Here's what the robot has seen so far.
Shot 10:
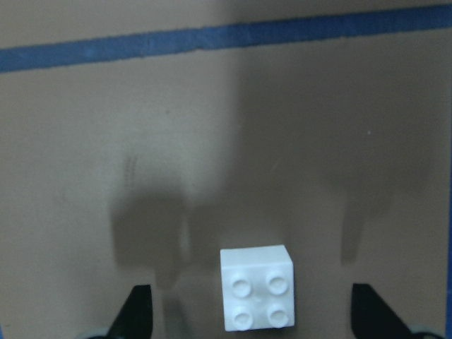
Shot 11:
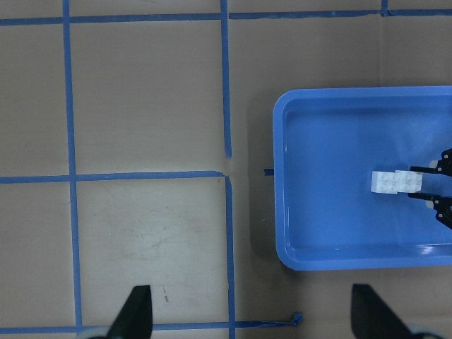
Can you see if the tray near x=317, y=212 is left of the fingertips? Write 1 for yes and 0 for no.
0
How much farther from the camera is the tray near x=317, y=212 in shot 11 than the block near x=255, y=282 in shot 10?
0.358m
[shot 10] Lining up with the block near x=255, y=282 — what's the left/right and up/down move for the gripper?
Right 0.001m; up 0.006m
